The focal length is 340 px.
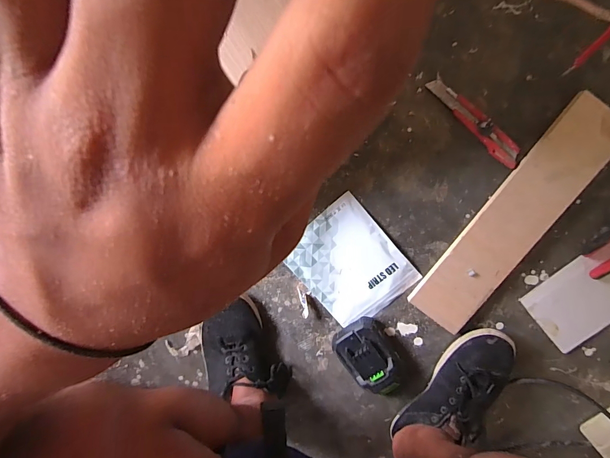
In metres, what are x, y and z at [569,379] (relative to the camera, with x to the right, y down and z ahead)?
(0.444, 0.253, 0.542)

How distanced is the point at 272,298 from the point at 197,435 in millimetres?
304

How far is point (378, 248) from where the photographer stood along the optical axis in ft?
1.784

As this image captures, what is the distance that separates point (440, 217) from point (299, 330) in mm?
303

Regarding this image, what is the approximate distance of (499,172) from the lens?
51.0cm

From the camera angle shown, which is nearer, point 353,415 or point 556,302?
point 556,302

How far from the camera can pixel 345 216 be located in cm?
54.9

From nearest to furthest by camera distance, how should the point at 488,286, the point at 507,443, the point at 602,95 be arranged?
the point at 602,95 → the point at 488,286 → the point at 507,443

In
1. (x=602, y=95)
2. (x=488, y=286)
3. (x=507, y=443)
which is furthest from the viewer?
(x=507, y=443)

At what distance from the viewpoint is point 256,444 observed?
34.3cm

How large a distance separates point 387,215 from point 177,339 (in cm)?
43.1

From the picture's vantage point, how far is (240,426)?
0.337m

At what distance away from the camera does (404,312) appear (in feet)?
1.850

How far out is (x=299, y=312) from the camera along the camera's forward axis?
59.0cm

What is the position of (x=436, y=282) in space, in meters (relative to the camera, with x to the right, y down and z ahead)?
(0.213, 0.087, 0.536)

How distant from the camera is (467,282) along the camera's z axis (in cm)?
52.3

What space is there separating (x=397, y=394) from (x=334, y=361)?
0.130 meters

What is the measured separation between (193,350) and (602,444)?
69.0cm

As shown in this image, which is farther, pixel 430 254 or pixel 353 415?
pixel 353 415

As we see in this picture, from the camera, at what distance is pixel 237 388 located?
55.3cm

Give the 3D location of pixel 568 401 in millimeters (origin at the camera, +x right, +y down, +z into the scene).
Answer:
(449, 294, 549)

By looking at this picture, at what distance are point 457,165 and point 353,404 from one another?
44.7cm

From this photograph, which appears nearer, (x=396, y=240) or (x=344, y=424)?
(x=396, y=240)
